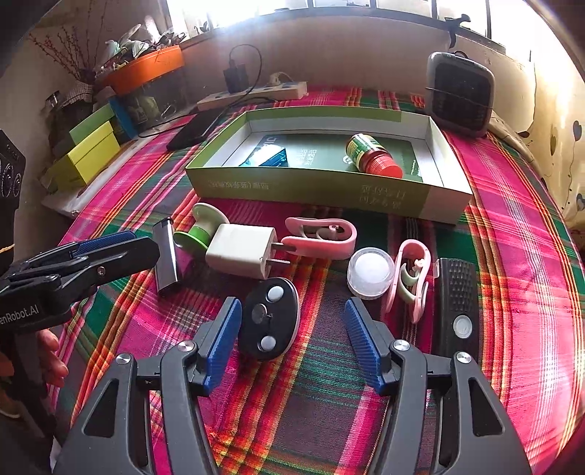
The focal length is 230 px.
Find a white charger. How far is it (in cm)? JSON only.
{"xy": [240, 249], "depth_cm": 13.7}
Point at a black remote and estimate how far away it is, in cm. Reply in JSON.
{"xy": [456, 332], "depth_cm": 8.5}
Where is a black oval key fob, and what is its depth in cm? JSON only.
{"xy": [271, 312], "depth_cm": 10.9}
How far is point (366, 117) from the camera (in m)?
0.23
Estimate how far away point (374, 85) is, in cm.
39.6
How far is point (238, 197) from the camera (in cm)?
19.4
